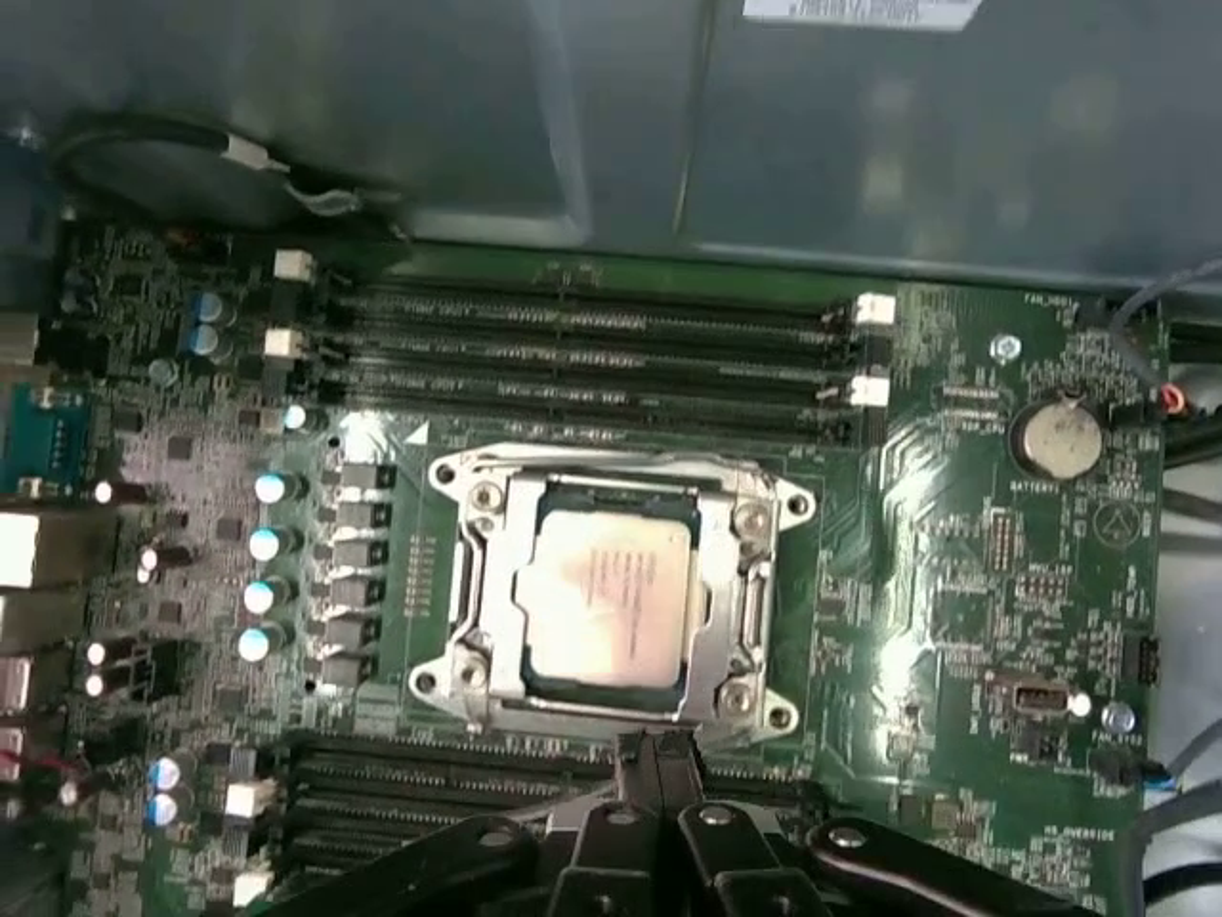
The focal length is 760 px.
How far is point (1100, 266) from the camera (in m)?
0.188
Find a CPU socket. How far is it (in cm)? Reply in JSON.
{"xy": [613, 583], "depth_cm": 19.3}
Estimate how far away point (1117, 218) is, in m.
0.159
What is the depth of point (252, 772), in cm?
18.4
